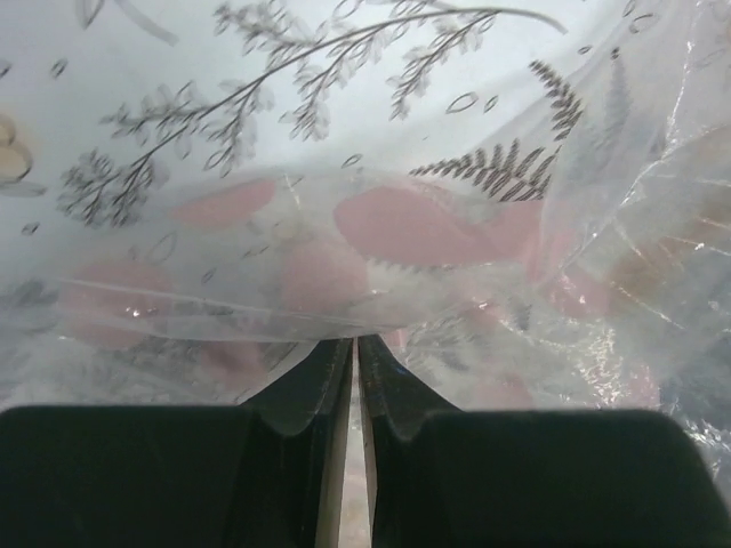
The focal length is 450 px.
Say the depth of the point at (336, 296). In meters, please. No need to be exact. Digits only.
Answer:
0.14
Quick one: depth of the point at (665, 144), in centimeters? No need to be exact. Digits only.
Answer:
16
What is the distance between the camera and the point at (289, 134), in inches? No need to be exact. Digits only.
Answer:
4
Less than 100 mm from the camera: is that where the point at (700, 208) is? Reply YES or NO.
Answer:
NO.
